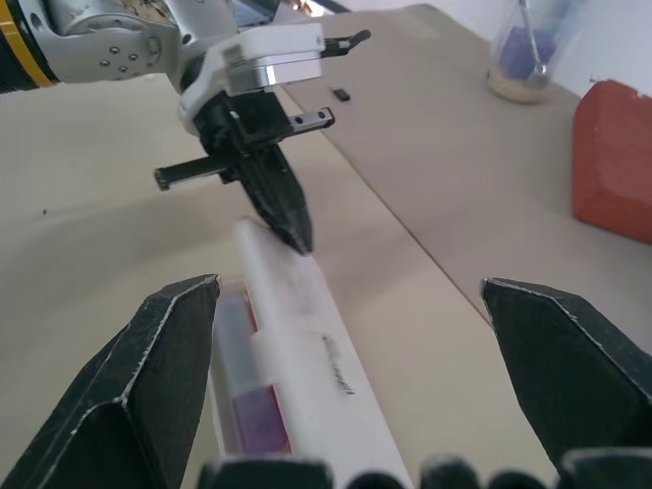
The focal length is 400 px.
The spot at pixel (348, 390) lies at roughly 229 mm from the camera.
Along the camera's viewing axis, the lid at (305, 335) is 222 mm out.
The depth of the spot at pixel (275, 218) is 250 mm.
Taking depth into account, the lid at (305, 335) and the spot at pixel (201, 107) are 155 mm apart.
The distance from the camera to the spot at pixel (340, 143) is 447 mm.
